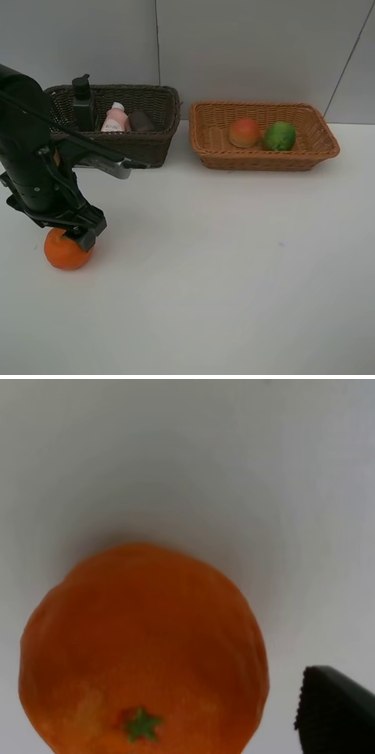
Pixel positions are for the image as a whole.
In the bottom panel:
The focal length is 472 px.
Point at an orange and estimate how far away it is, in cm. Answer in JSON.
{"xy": [143, 645], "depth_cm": 12.5}
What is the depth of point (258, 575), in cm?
16.7
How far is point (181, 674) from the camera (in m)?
0.124
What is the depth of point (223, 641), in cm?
12.9
